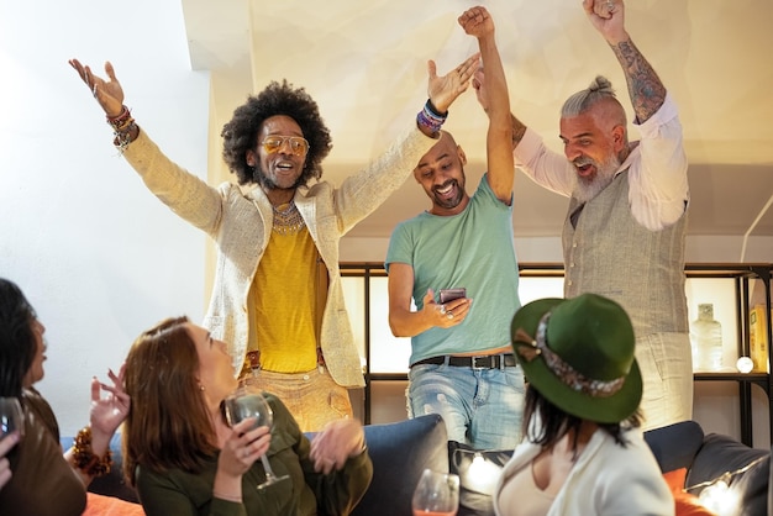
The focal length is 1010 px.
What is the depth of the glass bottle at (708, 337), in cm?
522.7
